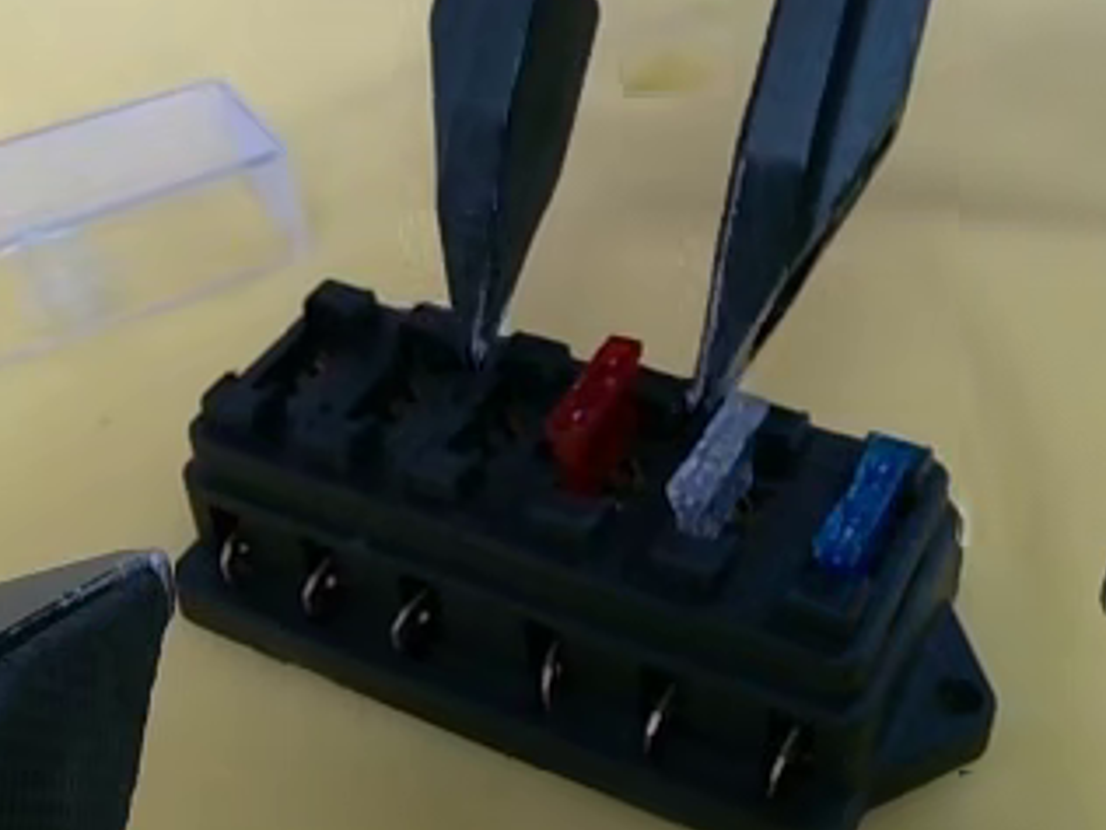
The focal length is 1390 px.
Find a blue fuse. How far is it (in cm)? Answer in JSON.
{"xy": [848, 541], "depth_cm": 14.2}
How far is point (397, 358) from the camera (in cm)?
17.2
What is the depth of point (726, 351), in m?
0.162
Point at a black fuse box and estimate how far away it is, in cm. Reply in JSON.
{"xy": [397, 541], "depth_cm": 16.1}
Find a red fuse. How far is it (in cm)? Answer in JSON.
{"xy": [593, 422], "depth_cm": 15.6}
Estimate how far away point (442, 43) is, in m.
0.176
